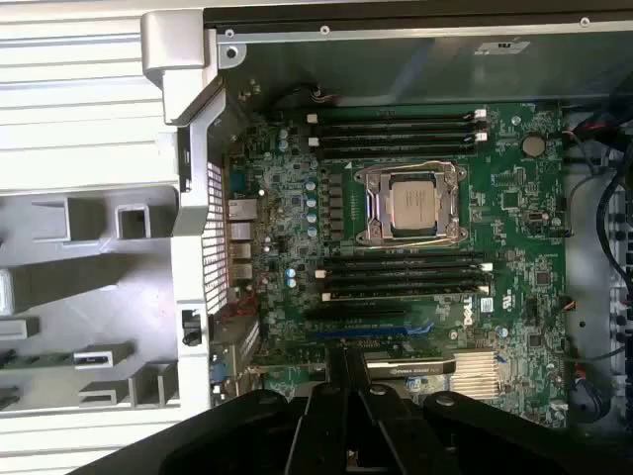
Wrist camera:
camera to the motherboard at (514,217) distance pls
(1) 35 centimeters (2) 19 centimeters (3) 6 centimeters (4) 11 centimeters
(1)
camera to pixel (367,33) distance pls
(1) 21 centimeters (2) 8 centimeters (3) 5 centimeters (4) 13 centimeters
(1)
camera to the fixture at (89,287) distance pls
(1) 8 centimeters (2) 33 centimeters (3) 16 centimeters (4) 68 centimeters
(2)
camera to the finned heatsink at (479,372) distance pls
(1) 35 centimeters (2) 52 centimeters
(1)
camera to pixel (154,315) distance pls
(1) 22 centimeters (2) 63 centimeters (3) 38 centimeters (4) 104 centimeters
(3)
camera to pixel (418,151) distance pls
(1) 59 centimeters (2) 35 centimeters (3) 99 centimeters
(2)
